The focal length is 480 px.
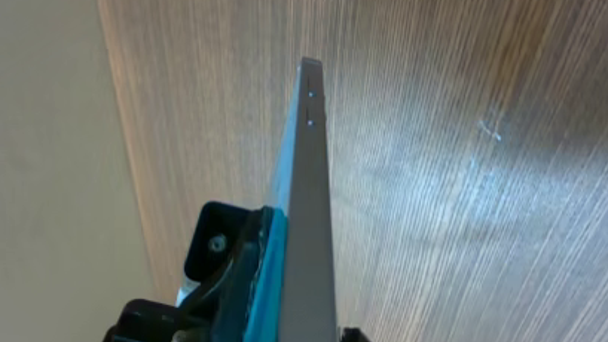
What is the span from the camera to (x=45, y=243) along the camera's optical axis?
52.8 cm

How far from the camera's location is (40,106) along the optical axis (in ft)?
1.494

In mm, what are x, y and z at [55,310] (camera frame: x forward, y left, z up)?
(585, 311, -174)

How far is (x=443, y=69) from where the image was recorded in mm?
281

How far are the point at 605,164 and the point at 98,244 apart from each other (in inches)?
21.48

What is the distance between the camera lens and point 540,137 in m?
0.266

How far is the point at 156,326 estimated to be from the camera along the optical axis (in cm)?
17.6

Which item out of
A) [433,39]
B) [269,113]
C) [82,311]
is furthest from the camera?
[82,311]

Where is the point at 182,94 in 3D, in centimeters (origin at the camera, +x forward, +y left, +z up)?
(44.9, 11.5, 7.2)

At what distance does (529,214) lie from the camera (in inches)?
11.48

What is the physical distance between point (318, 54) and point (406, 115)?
2.88 inches

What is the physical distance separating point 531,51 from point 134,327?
0.225 m

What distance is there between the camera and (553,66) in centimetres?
24.6

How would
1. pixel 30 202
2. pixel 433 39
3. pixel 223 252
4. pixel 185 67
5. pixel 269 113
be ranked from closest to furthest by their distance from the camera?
1. pixel 223 252
2. pixel 433 39
3. pixel 269 113
4. pixel 185 67
5. pixel 30 202

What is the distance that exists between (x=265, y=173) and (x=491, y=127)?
0.206 m

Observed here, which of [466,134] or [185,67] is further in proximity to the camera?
[185,67]

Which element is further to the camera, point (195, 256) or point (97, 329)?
point (97, 329)

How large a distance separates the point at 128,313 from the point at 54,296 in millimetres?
473

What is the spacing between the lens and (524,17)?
243 mm

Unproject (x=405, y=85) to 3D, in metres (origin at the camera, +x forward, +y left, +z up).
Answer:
(0.301, -0.062, 0.053)

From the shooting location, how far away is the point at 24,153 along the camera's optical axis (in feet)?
1.518

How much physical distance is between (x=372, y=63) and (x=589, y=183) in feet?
0.456

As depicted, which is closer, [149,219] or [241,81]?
[241,81]
